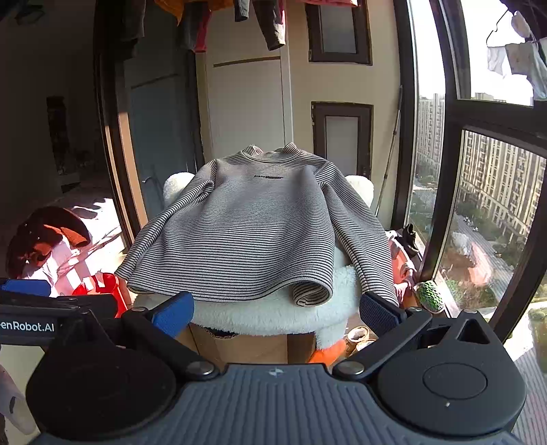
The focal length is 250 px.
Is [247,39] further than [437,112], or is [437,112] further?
[247,39]

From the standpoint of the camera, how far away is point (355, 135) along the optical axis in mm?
1709

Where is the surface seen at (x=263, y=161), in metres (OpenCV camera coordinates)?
(-0.028, -0.156, 0.546)

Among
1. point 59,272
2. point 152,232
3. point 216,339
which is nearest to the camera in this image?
point 216,339

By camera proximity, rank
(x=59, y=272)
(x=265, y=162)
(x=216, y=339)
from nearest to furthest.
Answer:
(x=216, y=339), (x=265, y=162), (x=59, y=272)

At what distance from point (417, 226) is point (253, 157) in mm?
1538

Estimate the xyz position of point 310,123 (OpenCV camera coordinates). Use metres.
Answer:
(0.247, -0.785, 1.707)

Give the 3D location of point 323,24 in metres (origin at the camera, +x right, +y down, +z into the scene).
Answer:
(0.340, -1.468, 1.336)

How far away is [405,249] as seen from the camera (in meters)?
1.557

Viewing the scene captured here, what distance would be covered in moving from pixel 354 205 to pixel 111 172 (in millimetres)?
1130

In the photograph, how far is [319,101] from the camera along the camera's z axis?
1619mm

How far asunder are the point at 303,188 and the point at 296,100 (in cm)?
148.2

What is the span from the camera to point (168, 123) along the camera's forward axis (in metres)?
1.745

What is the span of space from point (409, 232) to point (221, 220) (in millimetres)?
1584

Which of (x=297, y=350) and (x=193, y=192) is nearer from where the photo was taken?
(x=297, y=350)

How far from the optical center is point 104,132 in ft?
3.077

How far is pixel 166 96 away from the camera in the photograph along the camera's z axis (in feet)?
5.413

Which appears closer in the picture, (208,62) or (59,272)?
(59,272)

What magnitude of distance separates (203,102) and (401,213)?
1.754m

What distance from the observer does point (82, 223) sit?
124.0 centimetres

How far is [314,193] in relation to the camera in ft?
1.295

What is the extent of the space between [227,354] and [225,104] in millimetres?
1790

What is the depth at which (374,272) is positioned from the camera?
324mm
